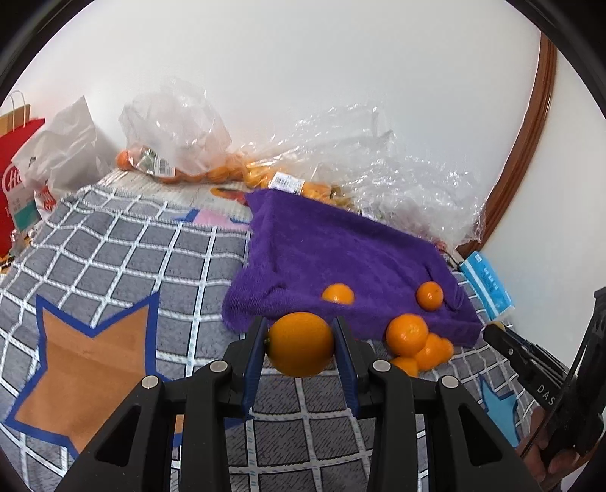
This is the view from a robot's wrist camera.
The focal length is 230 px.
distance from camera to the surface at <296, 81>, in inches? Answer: 13.7 inches.
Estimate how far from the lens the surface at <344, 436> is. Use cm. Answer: 13.4 centimeters.
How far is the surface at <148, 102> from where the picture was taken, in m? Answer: 0.183 meters.
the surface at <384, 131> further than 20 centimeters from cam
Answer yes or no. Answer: Yes.
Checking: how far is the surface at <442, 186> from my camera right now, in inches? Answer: 12.7 inches.
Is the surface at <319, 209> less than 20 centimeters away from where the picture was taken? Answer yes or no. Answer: No.
